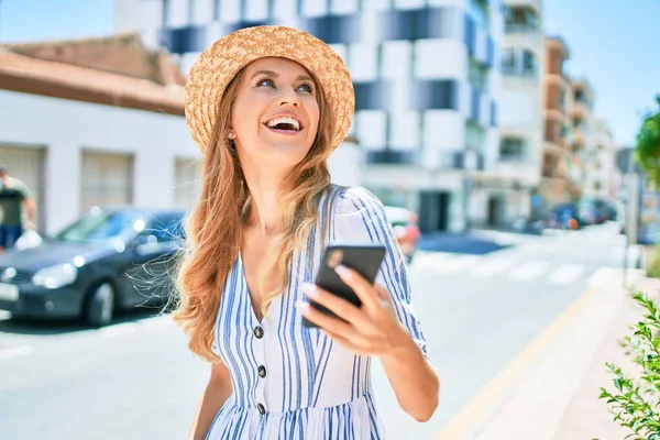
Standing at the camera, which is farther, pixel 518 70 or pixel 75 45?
pixel 518 70

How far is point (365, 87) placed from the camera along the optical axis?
34.1 meters

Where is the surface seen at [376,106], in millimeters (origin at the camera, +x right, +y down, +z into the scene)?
(2478, -6036, 34156)

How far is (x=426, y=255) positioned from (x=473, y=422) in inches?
649

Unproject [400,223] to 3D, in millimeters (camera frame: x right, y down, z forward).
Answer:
(1839, 100, 16703)

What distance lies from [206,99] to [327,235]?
0.68 m

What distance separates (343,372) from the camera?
1.55 meters

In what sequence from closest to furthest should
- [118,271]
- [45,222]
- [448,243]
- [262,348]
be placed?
[262,348], [118,271], [45,222], [448,243]

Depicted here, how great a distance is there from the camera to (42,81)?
46.5 ft

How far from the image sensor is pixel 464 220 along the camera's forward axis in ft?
128

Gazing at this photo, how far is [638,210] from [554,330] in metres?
4.84

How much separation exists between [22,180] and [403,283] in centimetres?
1441

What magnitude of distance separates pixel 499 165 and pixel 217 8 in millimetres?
24203

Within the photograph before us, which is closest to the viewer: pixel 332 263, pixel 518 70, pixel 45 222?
pixel 332 263

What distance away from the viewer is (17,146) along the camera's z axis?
13703mm

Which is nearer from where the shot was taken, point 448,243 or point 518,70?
point 448,243

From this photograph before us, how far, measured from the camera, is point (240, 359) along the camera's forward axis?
1620 millimetres

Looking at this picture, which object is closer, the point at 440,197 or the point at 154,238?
the point at 154,238

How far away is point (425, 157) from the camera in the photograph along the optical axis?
113 ft

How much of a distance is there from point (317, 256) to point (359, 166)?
26.0m

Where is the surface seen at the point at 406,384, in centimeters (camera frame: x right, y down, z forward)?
(15, 32, 125)

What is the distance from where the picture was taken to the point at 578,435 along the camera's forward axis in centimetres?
397

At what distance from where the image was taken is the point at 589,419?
4250 mm
